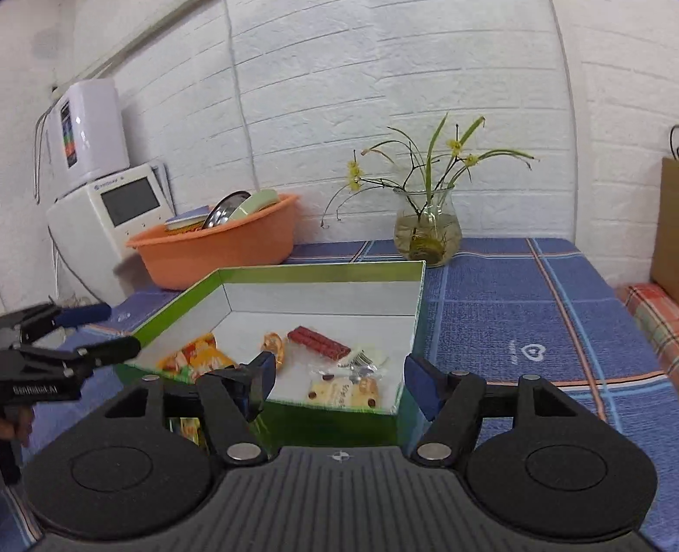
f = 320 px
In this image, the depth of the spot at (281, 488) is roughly 4.6 cm.
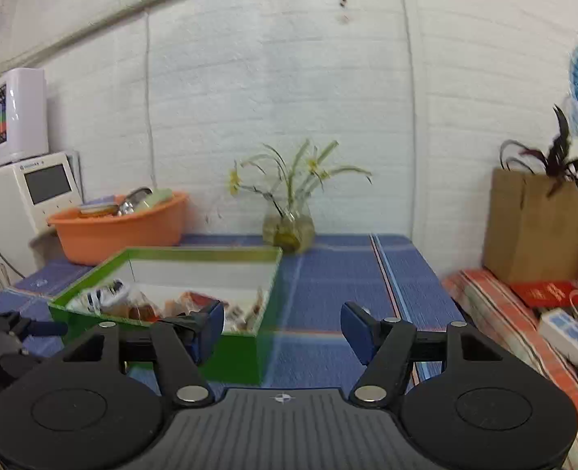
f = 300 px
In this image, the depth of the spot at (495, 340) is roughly 44.3 cm.
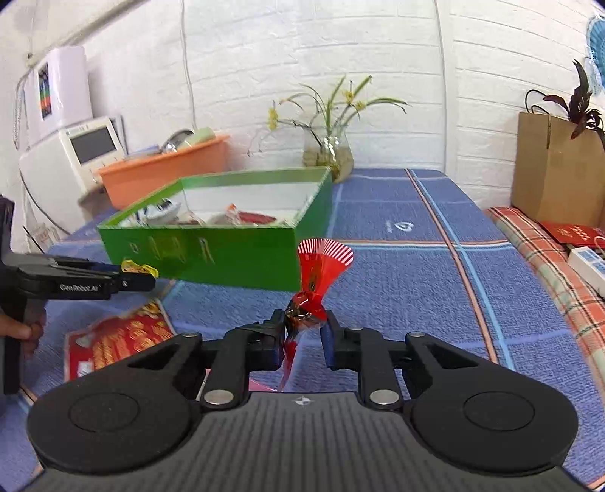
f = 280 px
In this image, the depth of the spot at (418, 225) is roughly 36.9 cm.
